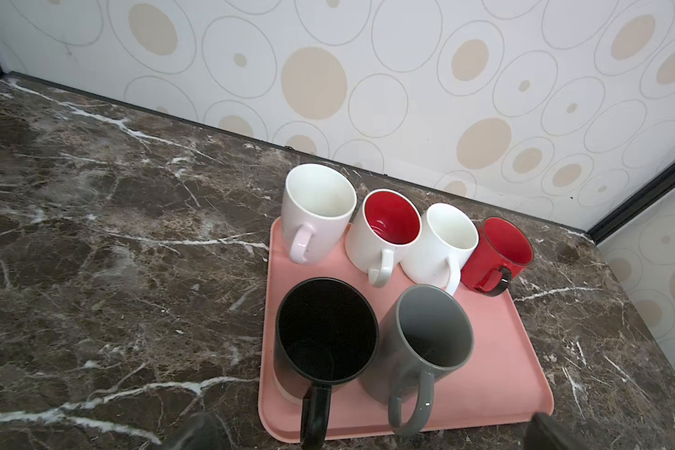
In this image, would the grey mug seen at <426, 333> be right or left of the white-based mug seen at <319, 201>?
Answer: right
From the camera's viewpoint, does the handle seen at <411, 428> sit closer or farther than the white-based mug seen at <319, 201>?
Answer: closer
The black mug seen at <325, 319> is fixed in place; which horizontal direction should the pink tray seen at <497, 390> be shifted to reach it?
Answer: left
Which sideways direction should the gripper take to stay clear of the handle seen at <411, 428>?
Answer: left
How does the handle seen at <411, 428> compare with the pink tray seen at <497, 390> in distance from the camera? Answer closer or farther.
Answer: closer
